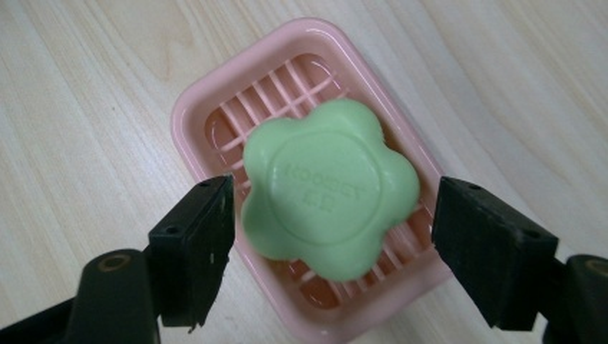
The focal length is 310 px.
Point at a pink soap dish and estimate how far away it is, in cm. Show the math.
Position in the image: (303, 68)
Opposite edges: (238, 56), (401, 307)
Size in the image = sqrt((401 - 238)^2 + (307 - 56)^2) = 299 px
Physical size ≈ 12.0 cm
Depth = focal length * physical size / size in the image = 310 * 12.0 / 299 = 12.4 cm
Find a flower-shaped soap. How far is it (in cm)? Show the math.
Position in the image: (336, 187)
Opposite edges: (328, 278), (333, 100)
Size in the image = sqrt((333 - 328)^2 + (278 - 100)^2) = 178 px
Physical size ≈ 6.1 cm
Depth = focal length * physical size / size in the image = 310 * 6.1 / 178 = 10.6 cm
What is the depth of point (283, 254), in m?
0.11
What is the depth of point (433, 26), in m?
0.16
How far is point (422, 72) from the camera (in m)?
0.15
